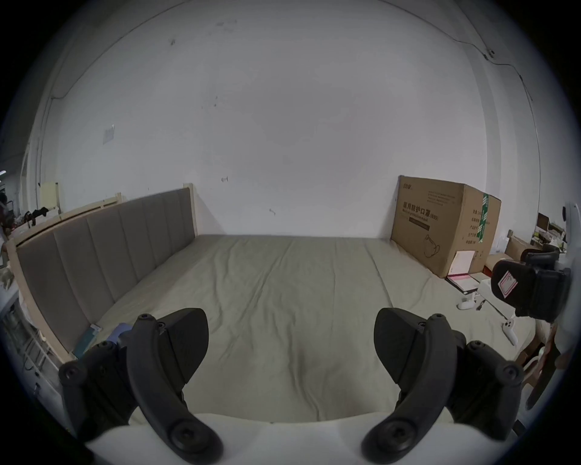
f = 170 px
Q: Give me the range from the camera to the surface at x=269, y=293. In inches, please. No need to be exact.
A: About 23 inches.
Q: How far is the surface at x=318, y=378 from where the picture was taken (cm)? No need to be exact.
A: About 29 centimetres.
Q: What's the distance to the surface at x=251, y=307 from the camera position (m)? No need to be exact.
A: About 0.51 metres.
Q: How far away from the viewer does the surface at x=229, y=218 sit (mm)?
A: About 1146 millimetres.
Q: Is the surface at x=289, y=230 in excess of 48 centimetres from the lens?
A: Yes.
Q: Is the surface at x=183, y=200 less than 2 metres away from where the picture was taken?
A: Yes.
